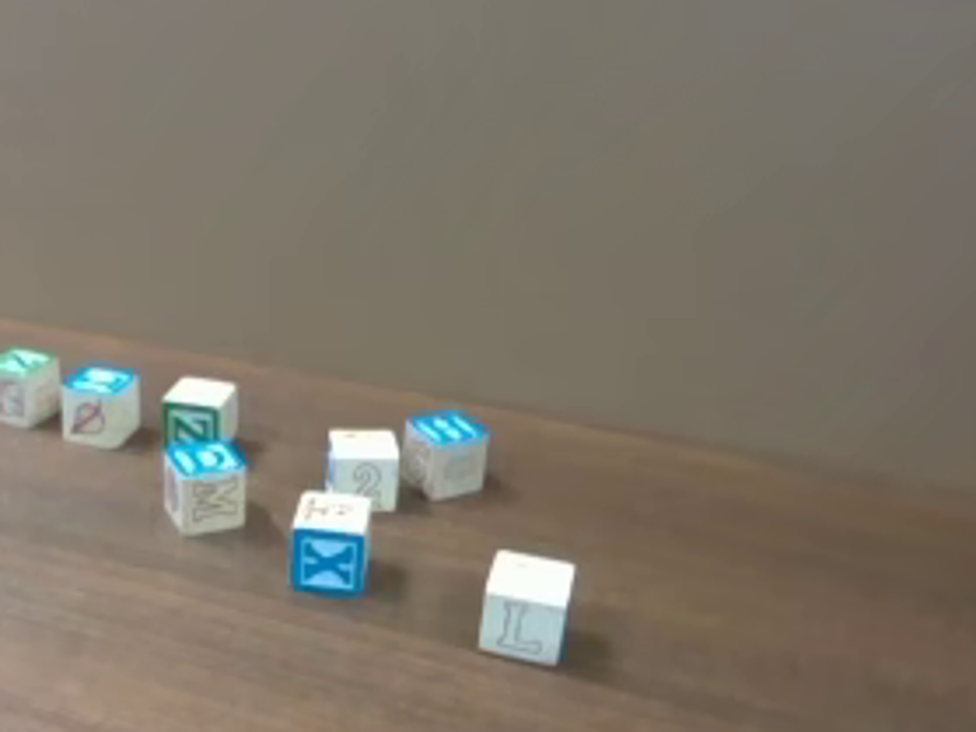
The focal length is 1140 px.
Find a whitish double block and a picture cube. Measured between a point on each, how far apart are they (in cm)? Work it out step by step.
Whitish double block: at (208, 471), depth: about 49.1 cm
Picture cube: at (526, 593), depth: about 42.3 cm
Offset in the image plane: about 13.3 cm
Depth offset = 49.1 - 42.3 = 6.8 cm
Total distance = sqrt(offset in the image plane^2 + depth offset^2) = sqrt(13.3^2 + 6.8^2) = 14.9 cm
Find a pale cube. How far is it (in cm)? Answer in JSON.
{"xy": [362, 450], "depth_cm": 52.3}
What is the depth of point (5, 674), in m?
0.405
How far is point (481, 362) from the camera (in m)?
0.641
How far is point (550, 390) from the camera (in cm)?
63.4
